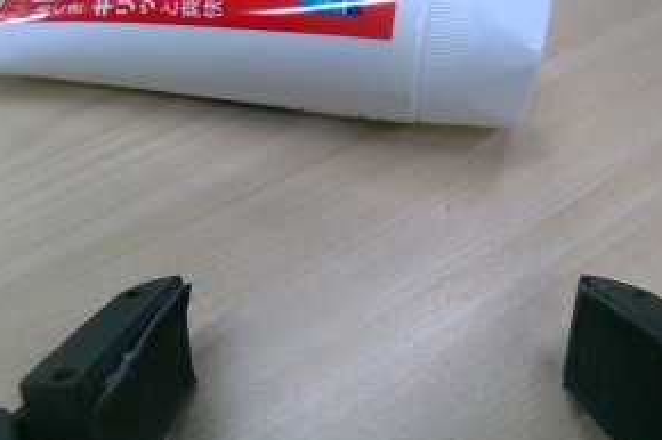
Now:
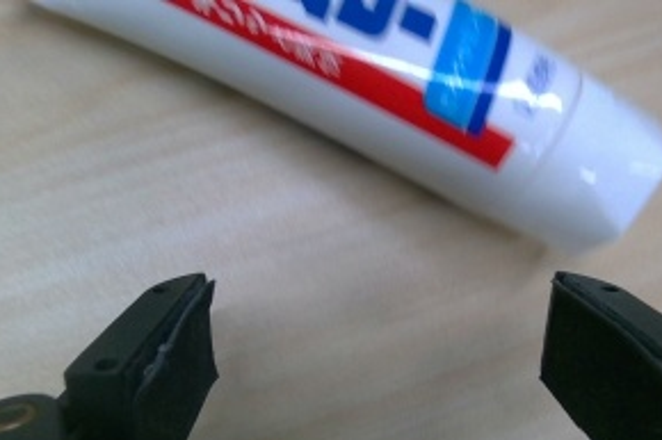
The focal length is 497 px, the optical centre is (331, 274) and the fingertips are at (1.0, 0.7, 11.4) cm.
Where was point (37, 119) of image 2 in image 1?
out of view
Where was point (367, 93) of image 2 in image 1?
[251, 21]
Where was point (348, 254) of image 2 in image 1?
[294, 199]
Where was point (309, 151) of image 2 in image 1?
[241, 128]
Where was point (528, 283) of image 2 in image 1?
[499, 182]
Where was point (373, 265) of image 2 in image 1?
[323, 203]
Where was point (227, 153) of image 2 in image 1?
[161, 147]
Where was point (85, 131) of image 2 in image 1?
[27, 160]
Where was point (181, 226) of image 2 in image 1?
[123, 213]
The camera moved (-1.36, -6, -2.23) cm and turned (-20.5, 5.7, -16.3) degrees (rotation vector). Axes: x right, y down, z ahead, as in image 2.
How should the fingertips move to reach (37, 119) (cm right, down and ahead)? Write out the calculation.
Same point in image 1: out of view, so can't triangulate
Estimated depth ≈ 12.1 cm
Right of the camera = (x - centre x) × depth / focal length = (37 - 331) × 12.1 / 497 = -7.2 cm
Down from the camera = (y - centre y) × depth / focal length = (119 - 274) × 12.1 / 497 = -3.8 cm
Offset = (right, down, depth) - fingertips = (-7.2, -3.8, 12.1) - (1.0, 0.7, 11.4) = (-8.2, -4.5, 0.7) cm
Is that point where the fingertips would close? no
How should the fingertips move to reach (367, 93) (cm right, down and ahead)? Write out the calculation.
Same point in image 1: (251, 21)
Lens distortion: small
Without the rotation = (251, 21) rotated by (20.5, -5.7, 16.3) degrees = (297, -301)
Shift in y = -301 - 93 = -394 px
Pixels from centre = -301 - 274 = -575 px
Depth = (focal length × move down - pixels from centre × move ahead) / shift = (497 × (-6) - (-575) × (-2.23)) / (-394) = (-2982 - 1282.25) / (-394) = -4264.25 / (-394) = 10.8 cm
Right of the camera = (x - centre x) × depth / focal length = (367 - 331) × 10.8 / 497 = 0.8 cm
Down from the camera = (y - centre y) × depth / focal length = (93 - 274) × 10.8 / 497 = -3.9 cm
Offset = (right, down, depth) - fingertips = (0.8, -3.9, 10.8) - (1.0, 0.7, 11.4) = (-0.2, -4.6, -0.6) cm
Is that point where the fingertips would close? no
